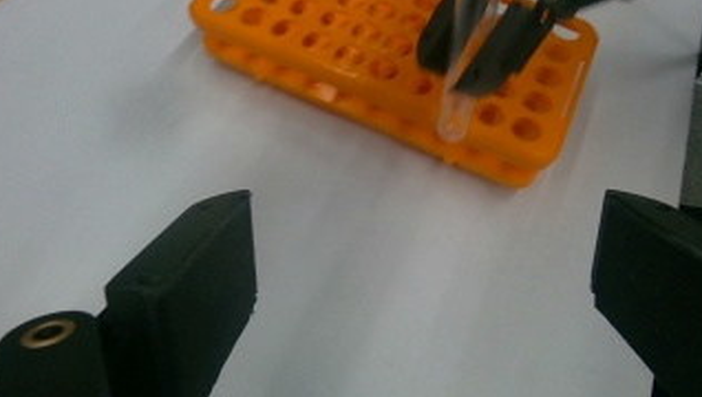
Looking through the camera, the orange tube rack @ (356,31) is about 302 millimeters away.
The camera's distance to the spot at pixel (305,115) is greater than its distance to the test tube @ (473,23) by 156 millimeters.
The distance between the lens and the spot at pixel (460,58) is 176 millimeters.
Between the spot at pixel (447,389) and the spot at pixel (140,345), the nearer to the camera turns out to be the spot at pixel (140,345).
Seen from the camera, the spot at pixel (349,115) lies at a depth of 307 millimeters.
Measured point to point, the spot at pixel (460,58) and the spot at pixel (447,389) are 168 millimeters apart.
